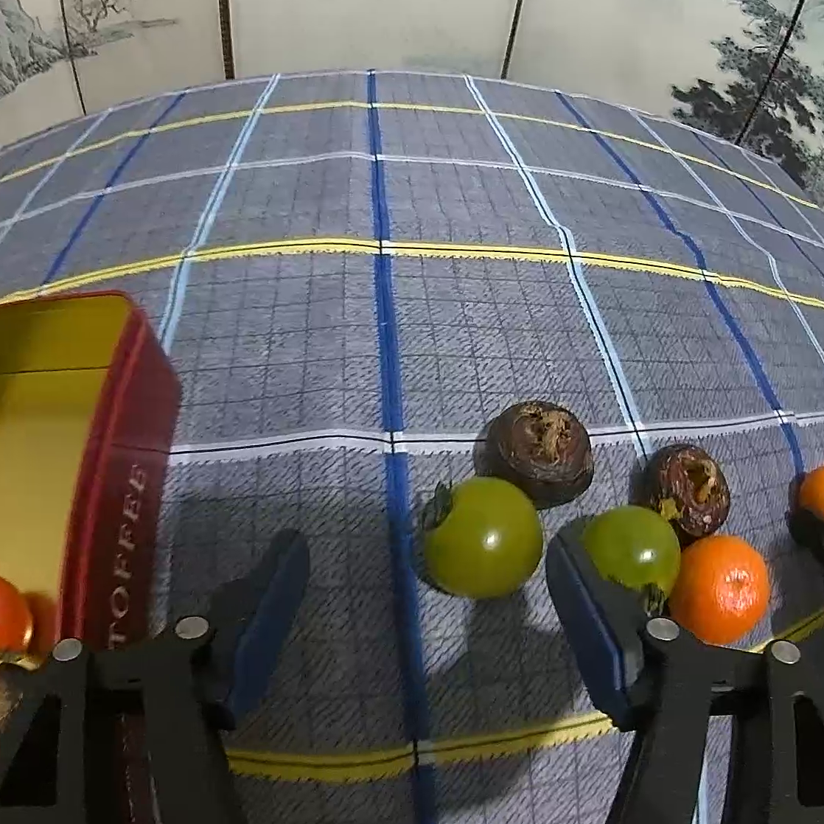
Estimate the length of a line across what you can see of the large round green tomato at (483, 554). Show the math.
True size ~ 3.6 cm
Edges: (483, 477), (483, 598)
Apparent size = 598 - 477 = 121 px
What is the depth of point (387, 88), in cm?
35.3
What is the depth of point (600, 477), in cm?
16.8
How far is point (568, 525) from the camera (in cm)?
15.7
